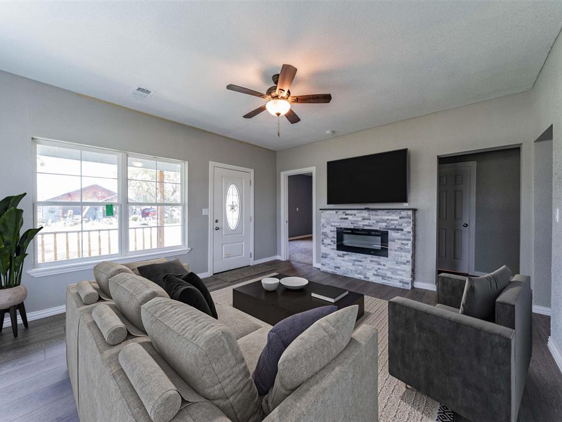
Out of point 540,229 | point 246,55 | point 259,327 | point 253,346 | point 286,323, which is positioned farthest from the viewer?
point 540,229

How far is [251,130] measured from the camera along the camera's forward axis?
4.40 metres

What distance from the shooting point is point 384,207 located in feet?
13.9

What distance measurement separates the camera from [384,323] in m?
2.67

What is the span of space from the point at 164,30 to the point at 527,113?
13.5 ft

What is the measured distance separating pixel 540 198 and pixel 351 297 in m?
2.48

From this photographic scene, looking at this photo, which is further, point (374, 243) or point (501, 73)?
point (374, 243)

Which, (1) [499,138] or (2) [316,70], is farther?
(1) [499,138]

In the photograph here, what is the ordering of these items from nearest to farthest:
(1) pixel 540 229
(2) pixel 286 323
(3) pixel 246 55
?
(2) pixel 286 323, (3) pixel 246 55, (1) pixel 540 229

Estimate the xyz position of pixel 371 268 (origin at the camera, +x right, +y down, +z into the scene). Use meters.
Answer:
(1.53, 0.99, 4.21)

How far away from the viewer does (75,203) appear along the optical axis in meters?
3.04

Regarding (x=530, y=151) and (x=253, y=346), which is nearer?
(x=253, y=346)

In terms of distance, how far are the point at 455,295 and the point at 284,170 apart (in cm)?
419

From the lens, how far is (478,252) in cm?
449

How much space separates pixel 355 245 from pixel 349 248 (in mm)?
135

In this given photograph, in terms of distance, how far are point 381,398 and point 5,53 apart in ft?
14.1

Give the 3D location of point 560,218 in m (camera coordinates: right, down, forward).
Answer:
(2.32, 0.06, 2.09)

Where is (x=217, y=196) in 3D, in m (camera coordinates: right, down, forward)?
(-1.23, -0.28, 4.65)

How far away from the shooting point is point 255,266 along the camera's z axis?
511cm

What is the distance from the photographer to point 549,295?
2.85 metres

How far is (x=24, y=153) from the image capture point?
265 cm

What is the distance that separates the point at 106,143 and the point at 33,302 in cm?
209

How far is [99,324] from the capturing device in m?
1.17
